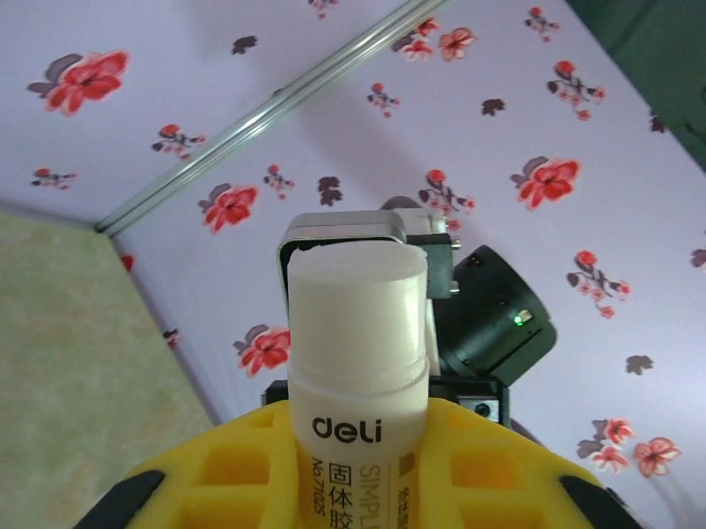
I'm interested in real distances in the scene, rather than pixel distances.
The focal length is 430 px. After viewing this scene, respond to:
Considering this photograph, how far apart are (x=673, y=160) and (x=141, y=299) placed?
991 millimetres

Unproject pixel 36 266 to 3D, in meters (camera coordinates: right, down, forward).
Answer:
(-0.436, 0.003, 0.592)

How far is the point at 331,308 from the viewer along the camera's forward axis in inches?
2.45

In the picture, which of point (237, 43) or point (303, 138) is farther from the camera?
point (303, 138)

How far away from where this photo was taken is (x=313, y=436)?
72mm

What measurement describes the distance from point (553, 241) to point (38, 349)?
773mm

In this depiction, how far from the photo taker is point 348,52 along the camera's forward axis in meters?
0.793

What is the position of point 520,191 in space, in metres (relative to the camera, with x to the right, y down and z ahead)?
(0.295, -0.129, 0.762)

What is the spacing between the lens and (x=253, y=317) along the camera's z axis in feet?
2.627

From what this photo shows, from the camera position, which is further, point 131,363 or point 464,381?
point 131,363

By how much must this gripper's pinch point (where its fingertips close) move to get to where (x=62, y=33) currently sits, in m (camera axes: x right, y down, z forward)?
(-0.321, -0.284, 0.378)

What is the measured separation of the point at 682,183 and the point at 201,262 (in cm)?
86.3

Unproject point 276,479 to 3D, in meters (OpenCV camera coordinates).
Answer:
(-0.011, 0.031, 0.063)

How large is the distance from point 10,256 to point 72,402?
215 mm

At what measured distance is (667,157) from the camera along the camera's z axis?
0.735 metres

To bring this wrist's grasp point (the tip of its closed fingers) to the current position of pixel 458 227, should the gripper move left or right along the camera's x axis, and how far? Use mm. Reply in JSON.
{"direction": "right", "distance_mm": 186}

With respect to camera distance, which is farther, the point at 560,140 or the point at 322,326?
the point at 560,140

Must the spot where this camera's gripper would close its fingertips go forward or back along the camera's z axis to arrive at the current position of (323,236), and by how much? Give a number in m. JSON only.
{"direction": "forward", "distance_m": 0.042}

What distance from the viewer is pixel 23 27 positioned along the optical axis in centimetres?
44.5

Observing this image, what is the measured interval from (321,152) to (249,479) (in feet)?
2.562

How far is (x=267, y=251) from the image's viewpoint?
2.650 ft

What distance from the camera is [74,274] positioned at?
0.654m

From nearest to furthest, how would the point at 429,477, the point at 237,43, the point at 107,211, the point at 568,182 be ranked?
the point at 429,477
the point at 237,43
the point at 568,182
the point at 107,211

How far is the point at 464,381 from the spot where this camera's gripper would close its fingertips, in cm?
9.5

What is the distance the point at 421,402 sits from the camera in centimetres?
7.2

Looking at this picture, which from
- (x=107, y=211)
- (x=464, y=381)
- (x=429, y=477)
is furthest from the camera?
(x=107, y=211)

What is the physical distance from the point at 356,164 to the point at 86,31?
44.7cm
